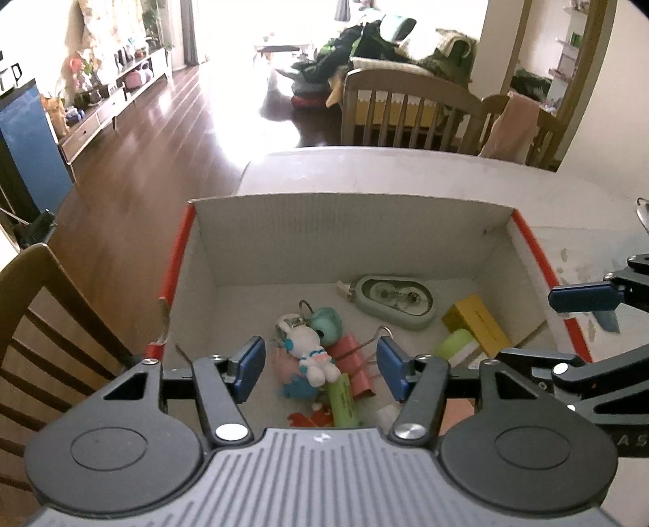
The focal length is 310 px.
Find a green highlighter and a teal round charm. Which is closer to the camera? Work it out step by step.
Green highlighter: pixel (343, 399), depth ≈ 20.6 cm
Teal round charm: pixel (325, 324), depth ≈ 23.8 cm
Depths: 20.6 < 23.8
Closer: green highlighter
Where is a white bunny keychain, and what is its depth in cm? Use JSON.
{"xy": [312, 355], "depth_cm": 20.5}
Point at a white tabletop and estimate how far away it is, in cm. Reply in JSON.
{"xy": [406, 170], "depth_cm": 44.1}
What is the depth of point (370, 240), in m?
0.260
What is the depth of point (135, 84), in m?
2.340
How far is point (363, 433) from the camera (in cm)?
5.7
